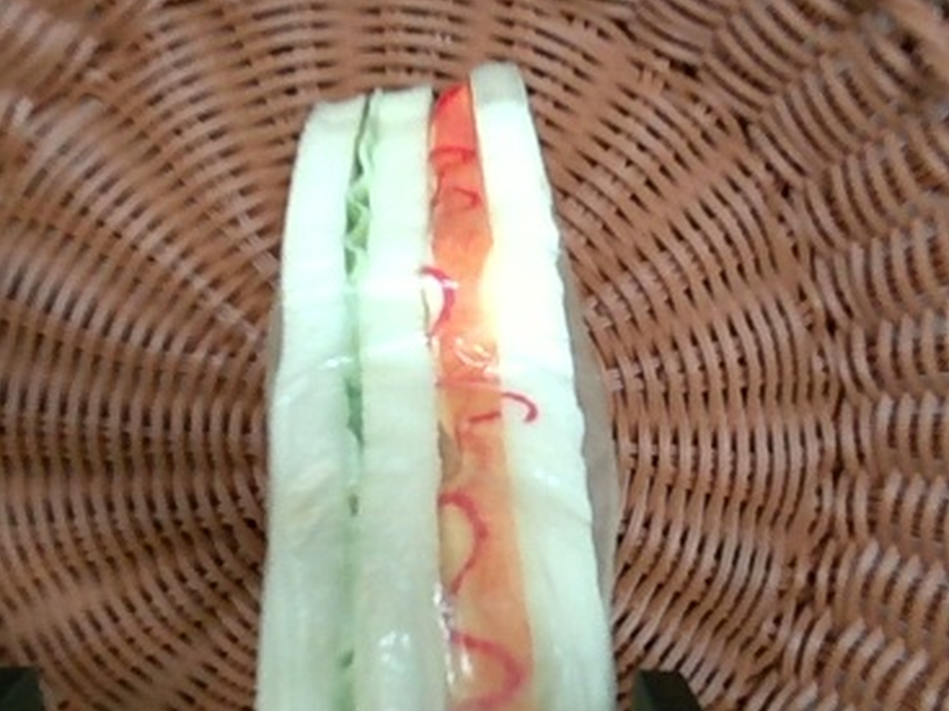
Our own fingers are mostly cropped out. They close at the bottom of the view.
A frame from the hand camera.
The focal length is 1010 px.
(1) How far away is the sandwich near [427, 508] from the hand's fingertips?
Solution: 4.2 cm from the fingertips.
